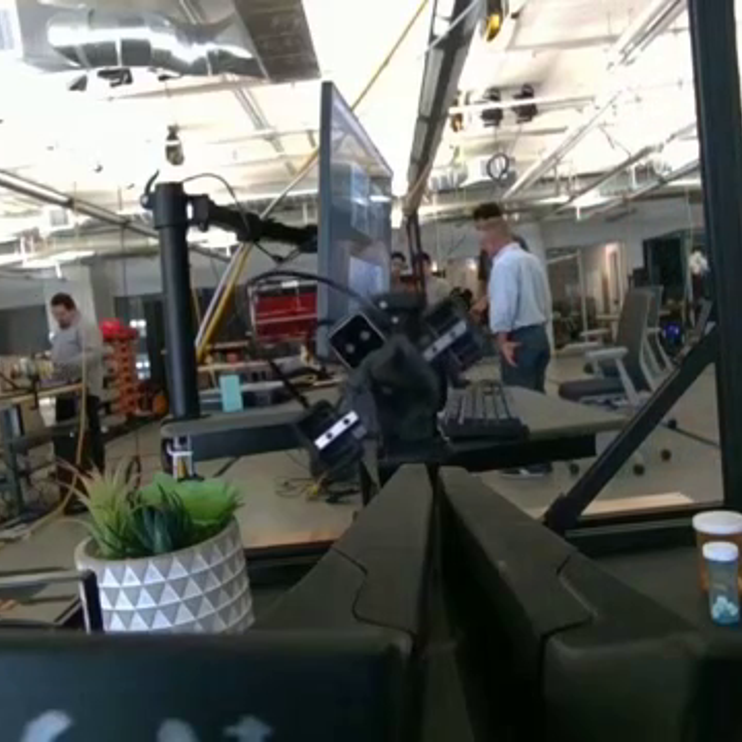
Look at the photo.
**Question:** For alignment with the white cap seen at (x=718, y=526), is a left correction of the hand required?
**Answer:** no

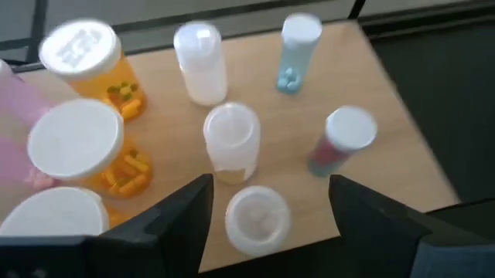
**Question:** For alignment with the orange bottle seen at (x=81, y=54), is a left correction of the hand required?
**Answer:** yes

